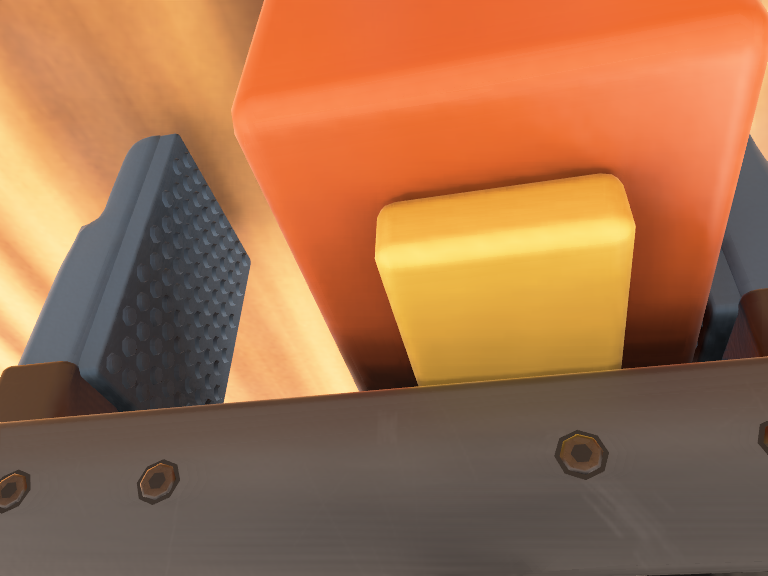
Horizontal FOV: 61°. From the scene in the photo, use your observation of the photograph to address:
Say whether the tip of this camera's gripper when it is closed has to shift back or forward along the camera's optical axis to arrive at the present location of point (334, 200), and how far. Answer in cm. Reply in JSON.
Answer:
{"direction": "back", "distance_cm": 6.8}

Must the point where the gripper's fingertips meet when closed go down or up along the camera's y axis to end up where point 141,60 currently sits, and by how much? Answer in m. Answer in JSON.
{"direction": "up", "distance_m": 0.020}

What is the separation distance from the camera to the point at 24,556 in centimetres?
6.7

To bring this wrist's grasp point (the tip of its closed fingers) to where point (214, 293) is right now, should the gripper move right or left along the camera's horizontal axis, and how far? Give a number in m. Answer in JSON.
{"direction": "left", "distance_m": 0.038}

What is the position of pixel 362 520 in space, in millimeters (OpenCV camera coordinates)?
(-2, 22, 62)

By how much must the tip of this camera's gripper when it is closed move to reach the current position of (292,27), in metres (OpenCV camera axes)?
(-0.013, -0.002, -0.068)

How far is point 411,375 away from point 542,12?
47 mm

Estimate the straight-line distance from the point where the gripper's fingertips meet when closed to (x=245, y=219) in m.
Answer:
0.044

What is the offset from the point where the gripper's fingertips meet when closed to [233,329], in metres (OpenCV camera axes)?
(-0.036, 0.031, 0.007)

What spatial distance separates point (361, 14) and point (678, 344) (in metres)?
0.051

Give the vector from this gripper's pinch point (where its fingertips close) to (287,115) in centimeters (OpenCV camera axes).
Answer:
(-1.2, 0.8, -7.5)

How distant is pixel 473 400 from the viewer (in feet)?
0.220

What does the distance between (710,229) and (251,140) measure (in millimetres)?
44

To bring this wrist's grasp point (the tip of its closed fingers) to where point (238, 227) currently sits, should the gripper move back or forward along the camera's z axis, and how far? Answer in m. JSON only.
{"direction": "forward", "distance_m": 0.025}

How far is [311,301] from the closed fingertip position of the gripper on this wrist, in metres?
0.058

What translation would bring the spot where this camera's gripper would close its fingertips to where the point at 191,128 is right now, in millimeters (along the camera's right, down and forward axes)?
(-43, -10, 3)

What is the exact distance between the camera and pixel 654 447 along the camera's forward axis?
0.198ft

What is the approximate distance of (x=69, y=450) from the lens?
74 mm

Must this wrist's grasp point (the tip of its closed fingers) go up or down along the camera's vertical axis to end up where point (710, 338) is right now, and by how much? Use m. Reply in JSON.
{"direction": "down", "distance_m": 0.028}

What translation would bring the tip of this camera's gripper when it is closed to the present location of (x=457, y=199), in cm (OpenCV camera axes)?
(0.2, 1.4, -7.2)
